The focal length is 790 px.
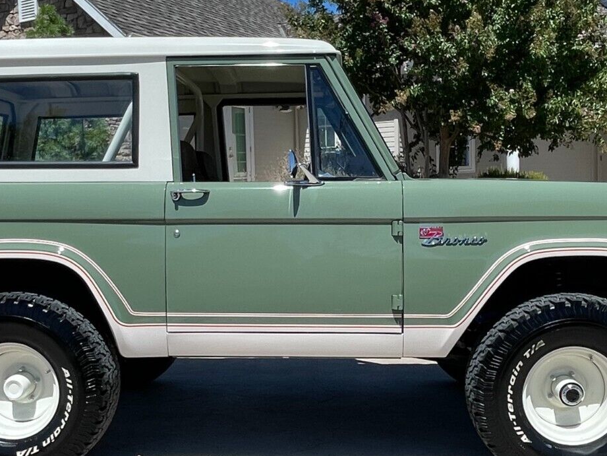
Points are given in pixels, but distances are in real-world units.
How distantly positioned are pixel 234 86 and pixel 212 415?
2066mm

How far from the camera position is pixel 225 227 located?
3.75 m

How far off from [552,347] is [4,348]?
8.66 feet

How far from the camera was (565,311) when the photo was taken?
3.67m

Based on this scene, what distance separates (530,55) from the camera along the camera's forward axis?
10807 mm

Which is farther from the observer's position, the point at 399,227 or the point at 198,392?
the point at 198,392

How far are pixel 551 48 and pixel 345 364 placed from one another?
21.0 ft

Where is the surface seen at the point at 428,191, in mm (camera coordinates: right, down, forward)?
(585, -169, 3724)

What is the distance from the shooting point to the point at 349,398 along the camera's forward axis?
211 inches

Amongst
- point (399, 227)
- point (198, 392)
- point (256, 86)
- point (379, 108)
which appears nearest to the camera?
point (399, 227)

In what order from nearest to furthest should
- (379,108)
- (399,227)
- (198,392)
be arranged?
1. (399,227)
2. (198,392)
3. (379,108)

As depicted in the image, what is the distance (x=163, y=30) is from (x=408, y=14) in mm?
5580

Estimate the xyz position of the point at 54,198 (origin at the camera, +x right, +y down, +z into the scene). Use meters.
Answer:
(-1.19, -0.14, 3.78)

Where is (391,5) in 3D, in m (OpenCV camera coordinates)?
(1.24, -3.11, 11.21)

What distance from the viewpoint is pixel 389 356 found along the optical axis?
3817 millimetres

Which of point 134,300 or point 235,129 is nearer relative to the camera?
point 134,300

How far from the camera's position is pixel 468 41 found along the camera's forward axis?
34.6 ft

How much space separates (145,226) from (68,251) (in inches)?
15.5

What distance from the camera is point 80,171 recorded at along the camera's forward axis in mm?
3867

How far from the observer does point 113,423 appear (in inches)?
193

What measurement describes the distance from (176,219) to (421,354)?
4.42 ft

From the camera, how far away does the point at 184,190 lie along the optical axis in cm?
376
